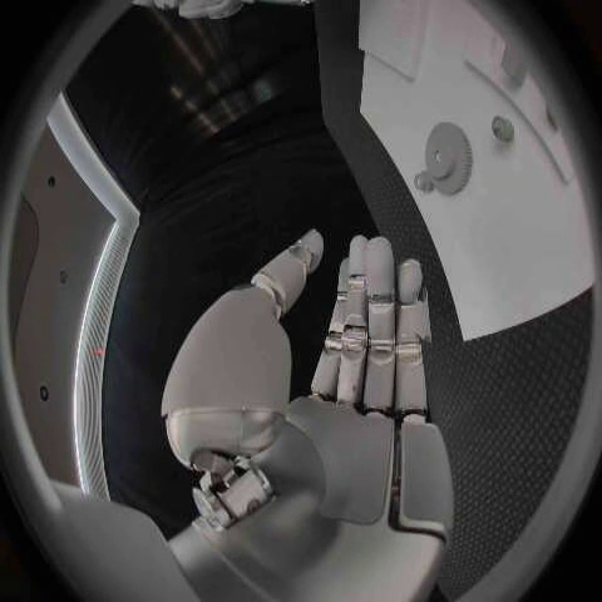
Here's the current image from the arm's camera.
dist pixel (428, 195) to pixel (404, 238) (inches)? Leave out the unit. 3.7
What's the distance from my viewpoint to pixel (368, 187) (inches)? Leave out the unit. 13.7
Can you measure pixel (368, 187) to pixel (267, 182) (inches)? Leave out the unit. 38.6
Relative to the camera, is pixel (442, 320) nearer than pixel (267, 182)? yes
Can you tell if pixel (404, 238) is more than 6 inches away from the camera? yes
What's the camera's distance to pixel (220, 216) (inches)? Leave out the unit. 42.1
